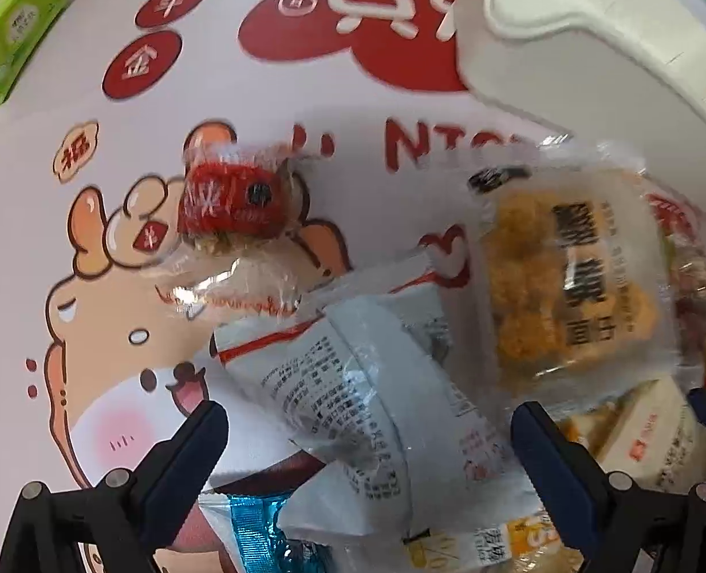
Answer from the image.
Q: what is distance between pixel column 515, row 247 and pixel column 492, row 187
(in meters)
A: 0.025 meters
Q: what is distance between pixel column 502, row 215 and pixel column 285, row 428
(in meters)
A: 0.120 meters
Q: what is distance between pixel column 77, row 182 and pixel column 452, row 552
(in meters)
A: 0.253 meters
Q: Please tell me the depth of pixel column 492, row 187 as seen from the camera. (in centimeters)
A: 12.2 centimeters
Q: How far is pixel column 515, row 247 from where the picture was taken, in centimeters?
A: 11.7 centimeters
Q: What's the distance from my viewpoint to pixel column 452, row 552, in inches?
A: 4.2 inches
